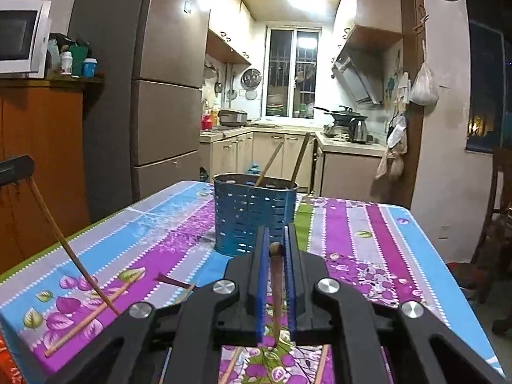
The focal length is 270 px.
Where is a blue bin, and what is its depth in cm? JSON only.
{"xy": [244, 207], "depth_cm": 45.6}
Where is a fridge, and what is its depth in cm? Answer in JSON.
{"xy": [139, 16], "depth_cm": 87.4}
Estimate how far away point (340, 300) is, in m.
0.072
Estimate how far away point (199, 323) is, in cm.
6.2
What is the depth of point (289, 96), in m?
3.713
